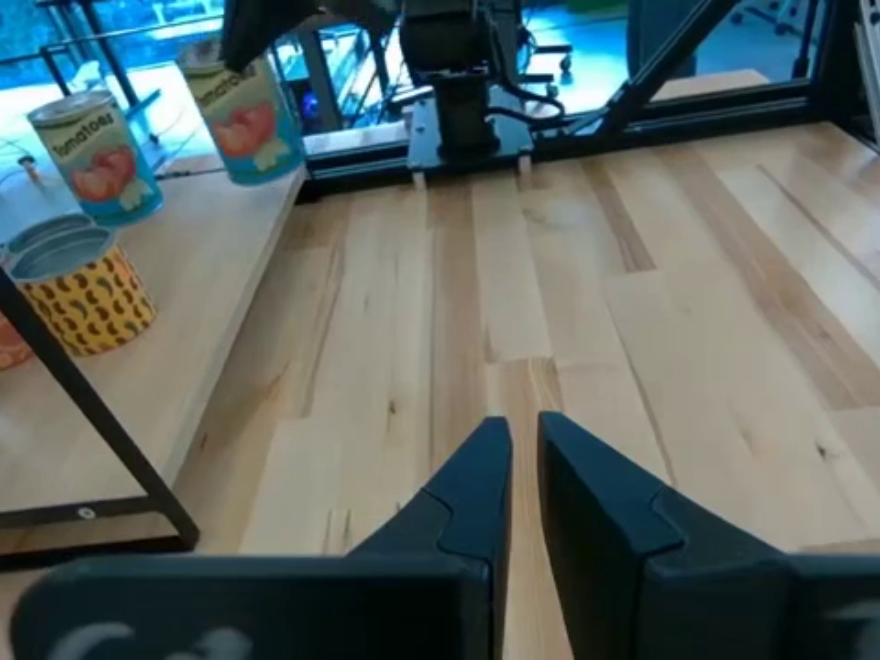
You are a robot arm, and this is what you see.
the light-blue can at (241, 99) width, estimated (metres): 0.070
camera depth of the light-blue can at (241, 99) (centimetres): 49.4
